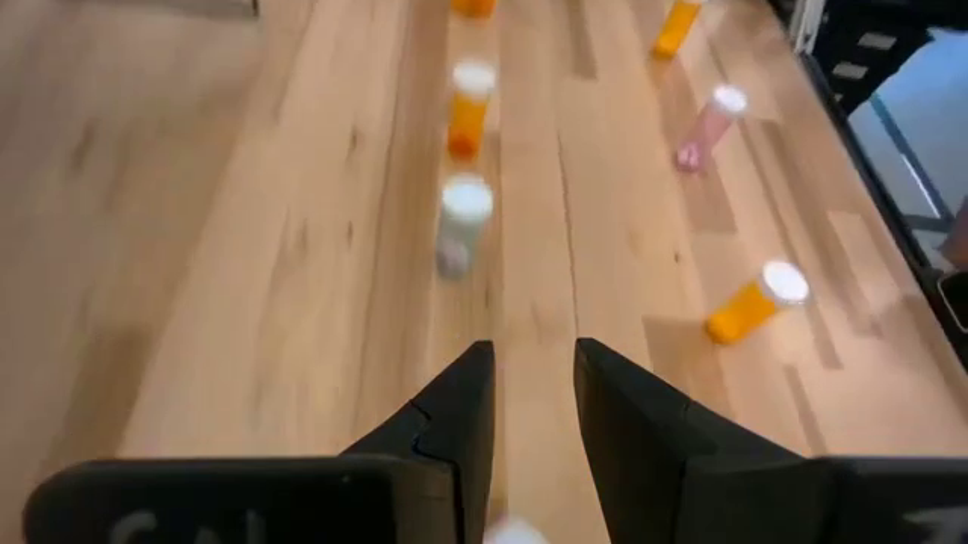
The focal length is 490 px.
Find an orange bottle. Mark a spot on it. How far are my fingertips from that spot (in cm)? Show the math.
Where the fingertips would meet: at (534, 362), depth ≈ 11.0 cm
Orange bottle: at (475, 74), depth ≈ 30.3 cm
Ahead = object depth - fingertip depth = 30.3 - 11.0 = 19.3 cm
Right of the fingertips ≈ -1.8 cm
Down from the fingertips ≈ -14.4 cm
Straight-line distance = √(ahead² + right² + down²) = √(19.3² + (-1.8)² + (-14.4)²) = 24.1 cm
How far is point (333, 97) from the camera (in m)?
0.35
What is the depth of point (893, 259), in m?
0.38
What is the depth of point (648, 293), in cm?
31.6
